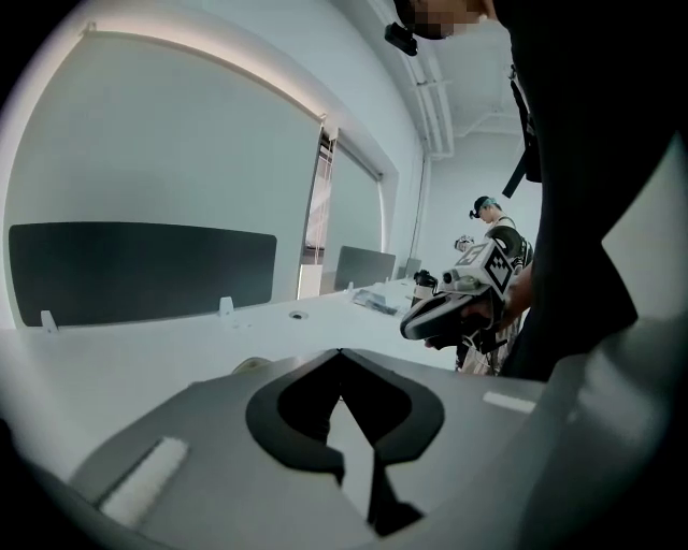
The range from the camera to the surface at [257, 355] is 0.308 meters.
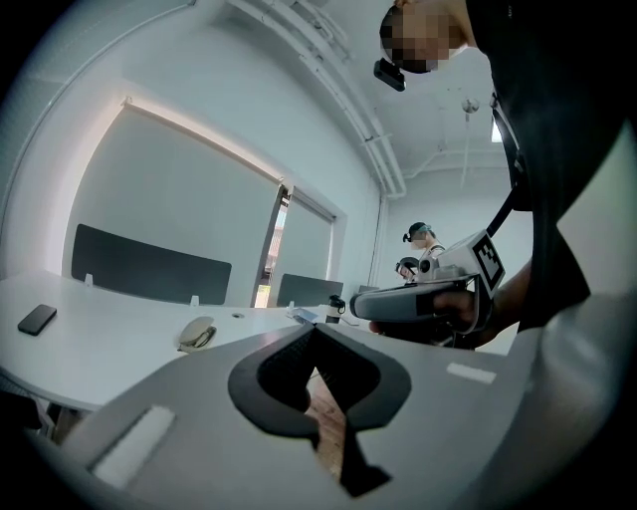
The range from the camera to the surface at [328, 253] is 1.717 meters.
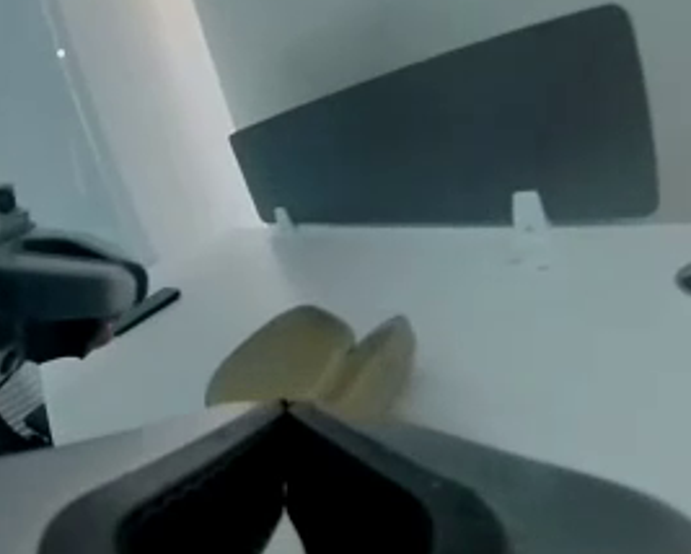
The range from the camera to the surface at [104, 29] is 0.812 meters.
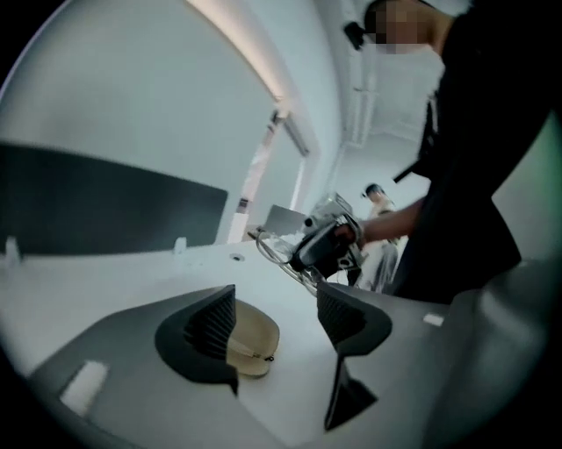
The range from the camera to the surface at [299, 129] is 1.102 meters.
